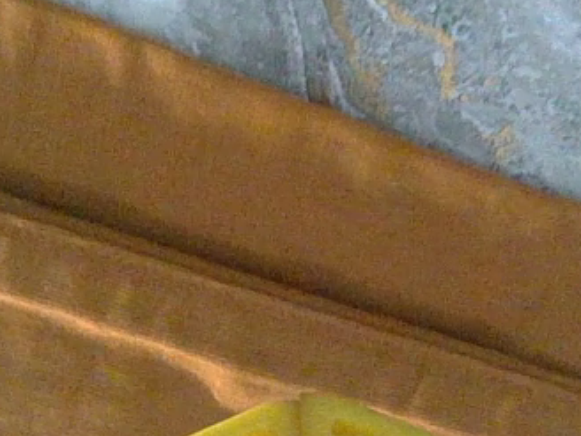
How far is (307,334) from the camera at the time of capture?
13.3 cm

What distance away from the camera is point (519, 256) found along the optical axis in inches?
5.31

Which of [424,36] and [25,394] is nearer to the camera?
[424,36]

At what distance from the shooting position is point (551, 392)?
0.452 feet

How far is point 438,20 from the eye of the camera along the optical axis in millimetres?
122

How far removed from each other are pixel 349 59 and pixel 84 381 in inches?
3.24

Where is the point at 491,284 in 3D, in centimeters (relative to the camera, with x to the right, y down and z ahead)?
(3.9, 1.3, 13.6)

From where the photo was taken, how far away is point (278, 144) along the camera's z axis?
127 mm

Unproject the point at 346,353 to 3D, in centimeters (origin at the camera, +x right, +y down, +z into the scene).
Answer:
(1.1, 2.6, 13.5)

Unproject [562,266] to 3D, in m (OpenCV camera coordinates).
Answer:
(0.053, 0.009, 0.136)

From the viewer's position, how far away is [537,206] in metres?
0.132

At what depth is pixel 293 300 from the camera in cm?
13.2

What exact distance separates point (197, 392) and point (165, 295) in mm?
23

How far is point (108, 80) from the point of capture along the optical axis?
0.122 meters

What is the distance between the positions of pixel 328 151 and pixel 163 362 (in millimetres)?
53

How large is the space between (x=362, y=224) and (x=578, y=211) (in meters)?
0.042

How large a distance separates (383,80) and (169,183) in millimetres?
44

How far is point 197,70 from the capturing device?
0.123 metres

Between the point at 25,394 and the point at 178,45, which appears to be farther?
the point at 25,394
